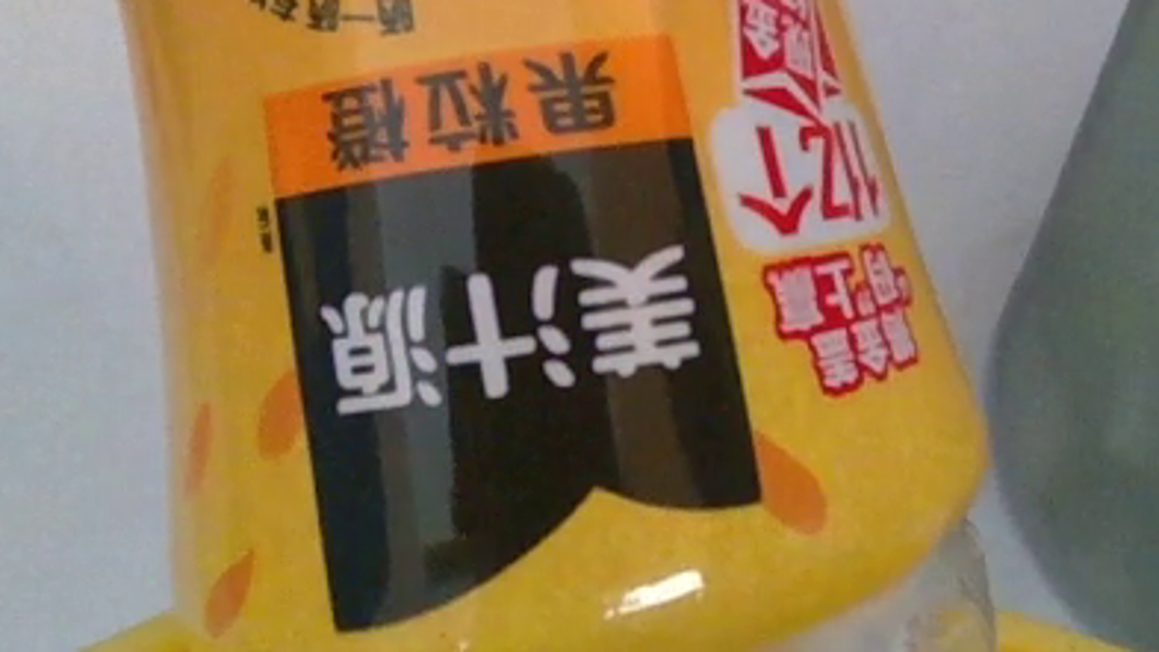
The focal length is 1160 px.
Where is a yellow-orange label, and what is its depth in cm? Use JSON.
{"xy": [570, 387], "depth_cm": 6.0}
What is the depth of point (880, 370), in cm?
6.5
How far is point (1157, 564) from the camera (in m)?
0.303
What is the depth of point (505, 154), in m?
0.061
